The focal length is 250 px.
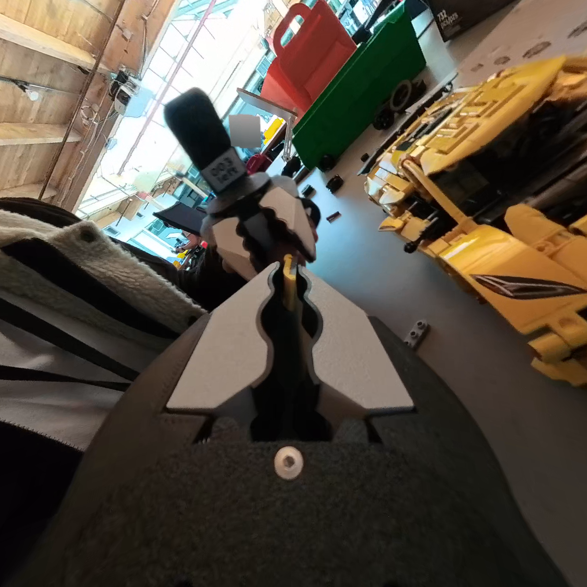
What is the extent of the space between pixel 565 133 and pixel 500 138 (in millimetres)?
30

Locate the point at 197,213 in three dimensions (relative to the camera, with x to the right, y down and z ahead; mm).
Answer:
(-506, -422, 1305)

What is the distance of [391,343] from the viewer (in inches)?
3.26

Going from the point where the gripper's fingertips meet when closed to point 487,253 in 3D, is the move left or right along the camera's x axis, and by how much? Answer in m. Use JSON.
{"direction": "right", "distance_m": 0.086}

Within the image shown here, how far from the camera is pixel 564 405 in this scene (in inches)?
3.94

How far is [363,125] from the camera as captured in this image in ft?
1.725

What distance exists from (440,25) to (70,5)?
4886mm

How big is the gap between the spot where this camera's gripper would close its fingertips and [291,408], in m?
0.117

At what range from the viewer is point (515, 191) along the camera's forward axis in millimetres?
123

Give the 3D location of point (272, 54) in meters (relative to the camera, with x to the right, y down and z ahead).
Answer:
(-0.405, -4.683, 4.827)

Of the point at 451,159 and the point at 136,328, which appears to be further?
the point at 136,328

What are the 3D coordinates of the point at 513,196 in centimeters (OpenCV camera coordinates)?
(10.9, -4.8, 12.3)

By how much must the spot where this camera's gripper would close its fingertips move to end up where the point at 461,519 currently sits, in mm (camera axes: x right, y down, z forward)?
(30, 54, -110)

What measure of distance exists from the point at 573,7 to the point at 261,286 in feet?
1.303

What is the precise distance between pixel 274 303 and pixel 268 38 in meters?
6.679

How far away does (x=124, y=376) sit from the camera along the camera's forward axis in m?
0.266

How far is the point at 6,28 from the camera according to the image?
2395 millimetres

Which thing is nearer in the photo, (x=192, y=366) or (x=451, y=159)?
(x=192, y=366)

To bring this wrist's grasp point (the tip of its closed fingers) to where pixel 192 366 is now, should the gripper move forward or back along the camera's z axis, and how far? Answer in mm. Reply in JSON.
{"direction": "back", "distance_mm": 77}

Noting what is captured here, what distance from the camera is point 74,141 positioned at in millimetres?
4038

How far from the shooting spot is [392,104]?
1.372 ft

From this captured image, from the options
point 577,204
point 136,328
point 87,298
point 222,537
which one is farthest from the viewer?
point 136,328

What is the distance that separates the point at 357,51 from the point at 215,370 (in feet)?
2.691

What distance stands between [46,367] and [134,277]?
117 millimetres

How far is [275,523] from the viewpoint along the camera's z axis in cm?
4.2

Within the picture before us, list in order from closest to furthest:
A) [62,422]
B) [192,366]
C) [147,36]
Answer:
1. [192,366]
2. [62,422]
3. [147,36]

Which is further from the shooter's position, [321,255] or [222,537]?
[321,255]
